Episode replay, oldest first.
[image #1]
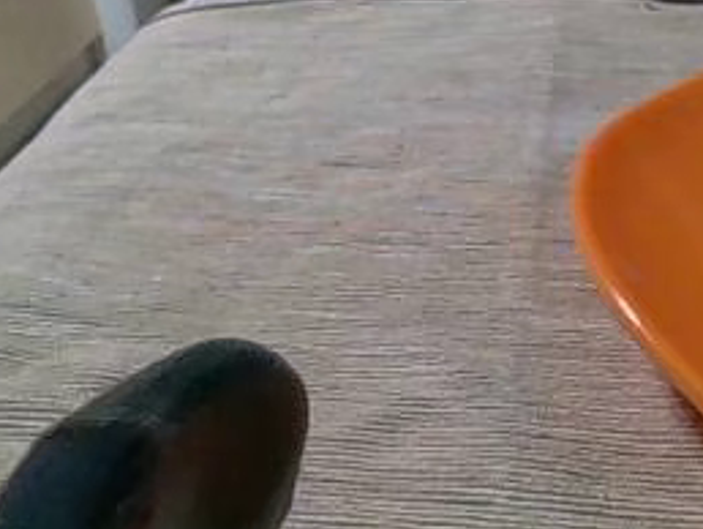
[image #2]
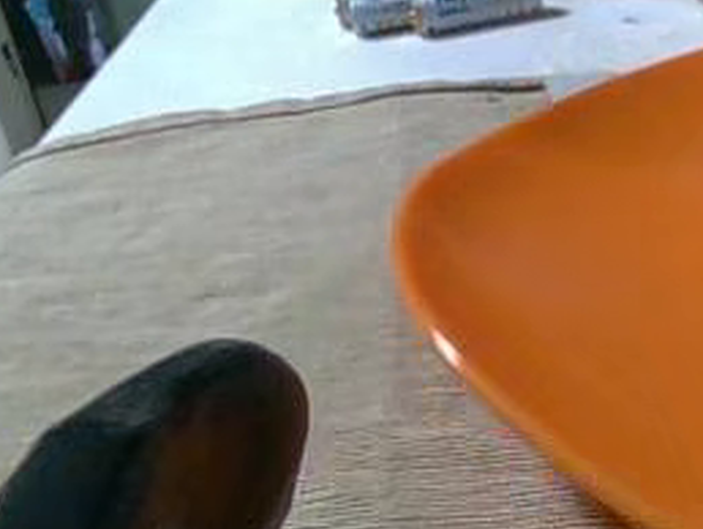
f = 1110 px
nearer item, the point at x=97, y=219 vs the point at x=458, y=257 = point at x=458, y=257
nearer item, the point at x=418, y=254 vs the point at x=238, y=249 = point at x=418, y=254
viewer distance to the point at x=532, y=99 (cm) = 32.2
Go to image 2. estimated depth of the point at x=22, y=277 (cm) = 27.6
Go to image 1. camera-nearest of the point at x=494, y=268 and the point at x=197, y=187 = point at x=494, y=268
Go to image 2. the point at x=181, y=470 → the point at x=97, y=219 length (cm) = 22.3
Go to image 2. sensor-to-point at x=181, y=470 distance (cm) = 8.3
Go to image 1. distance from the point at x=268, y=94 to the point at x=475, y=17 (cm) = 7.0
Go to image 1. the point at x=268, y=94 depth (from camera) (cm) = 28.1
